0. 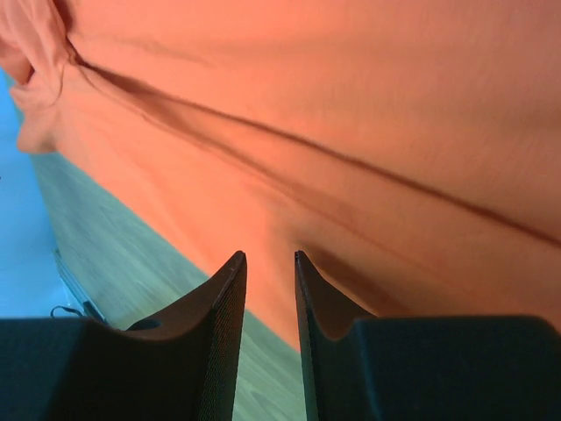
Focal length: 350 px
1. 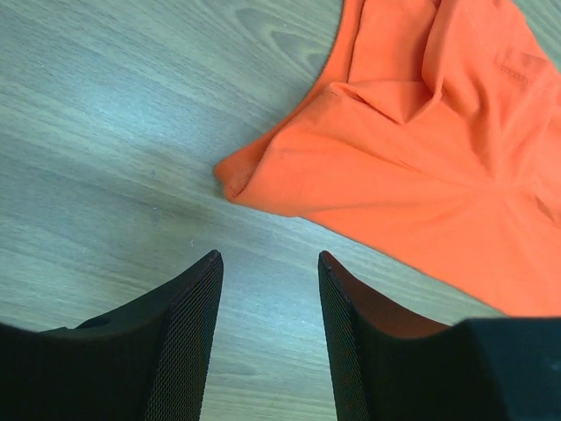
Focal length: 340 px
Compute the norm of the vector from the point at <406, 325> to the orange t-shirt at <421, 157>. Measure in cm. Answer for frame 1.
About 18.5cm
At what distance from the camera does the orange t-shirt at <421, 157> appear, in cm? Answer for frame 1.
About 23.1cm
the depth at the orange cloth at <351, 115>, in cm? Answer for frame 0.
About 11.4cm
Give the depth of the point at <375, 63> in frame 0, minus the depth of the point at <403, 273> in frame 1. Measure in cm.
-17.3cm
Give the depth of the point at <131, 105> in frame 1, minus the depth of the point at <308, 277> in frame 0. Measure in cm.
7.8cm
